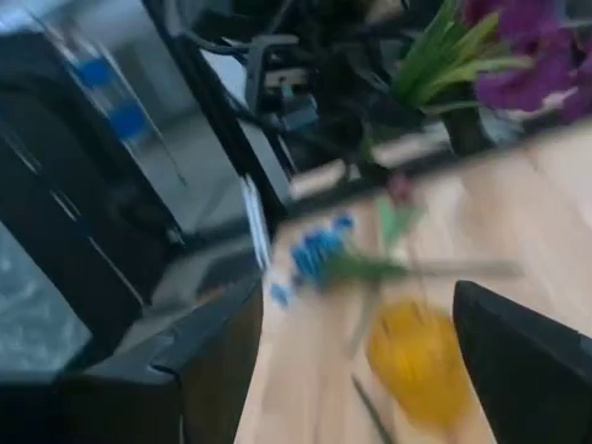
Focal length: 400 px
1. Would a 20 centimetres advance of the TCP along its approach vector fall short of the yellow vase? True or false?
false
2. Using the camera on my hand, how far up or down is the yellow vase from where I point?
13.2 centimetres down
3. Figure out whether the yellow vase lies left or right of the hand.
right
